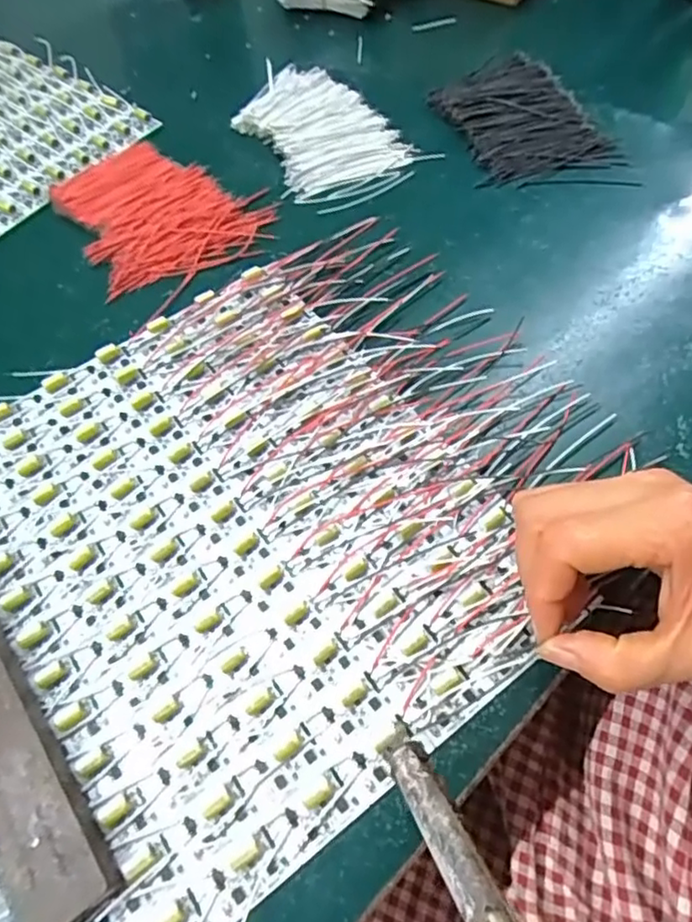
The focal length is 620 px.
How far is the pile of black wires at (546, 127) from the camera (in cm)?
47.0
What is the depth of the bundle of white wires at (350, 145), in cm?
48.5
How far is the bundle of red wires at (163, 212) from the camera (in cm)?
44.7
